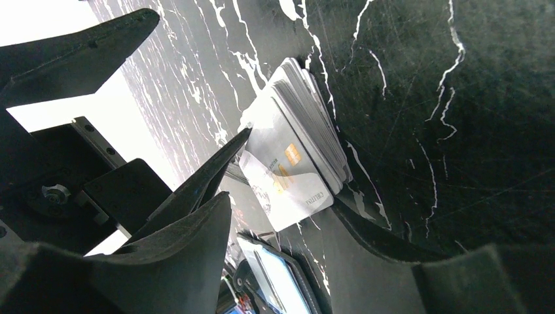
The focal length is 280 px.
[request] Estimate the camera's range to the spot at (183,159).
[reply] approximately 19.9 in
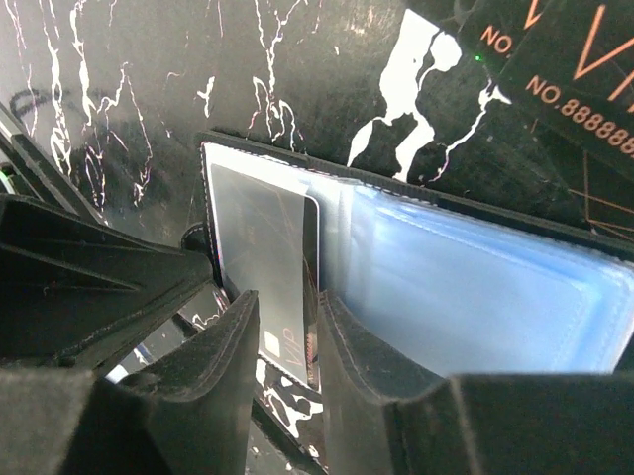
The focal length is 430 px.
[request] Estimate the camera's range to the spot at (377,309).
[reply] approximately 5.3 in
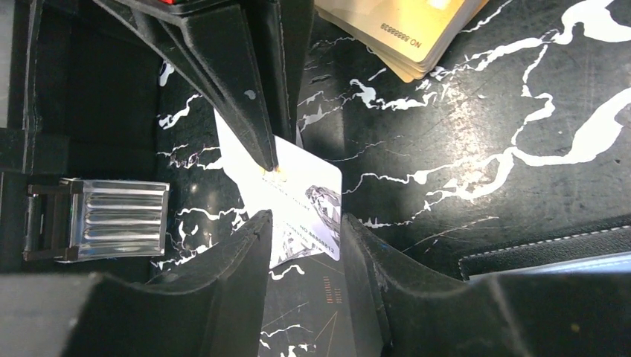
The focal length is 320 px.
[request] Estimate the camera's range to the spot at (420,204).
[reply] approximately 6.5 in
